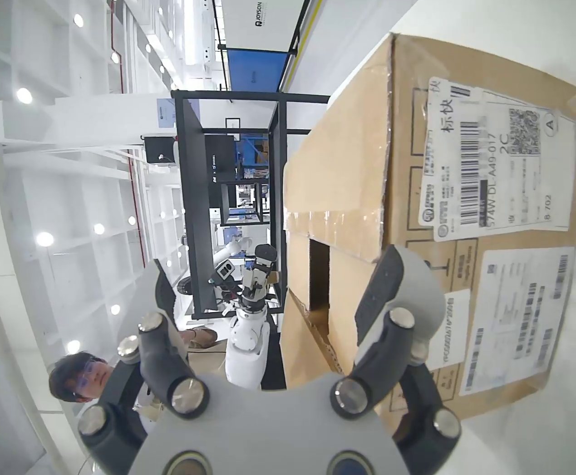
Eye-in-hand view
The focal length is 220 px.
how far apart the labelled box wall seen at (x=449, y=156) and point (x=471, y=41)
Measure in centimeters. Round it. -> 20
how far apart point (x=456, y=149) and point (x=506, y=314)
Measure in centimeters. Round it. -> 13
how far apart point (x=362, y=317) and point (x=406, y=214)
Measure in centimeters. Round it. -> 7
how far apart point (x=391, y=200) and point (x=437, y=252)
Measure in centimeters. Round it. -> 5
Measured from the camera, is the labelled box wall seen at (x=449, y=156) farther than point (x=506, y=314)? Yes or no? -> No.
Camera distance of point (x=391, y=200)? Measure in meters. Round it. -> 0.12
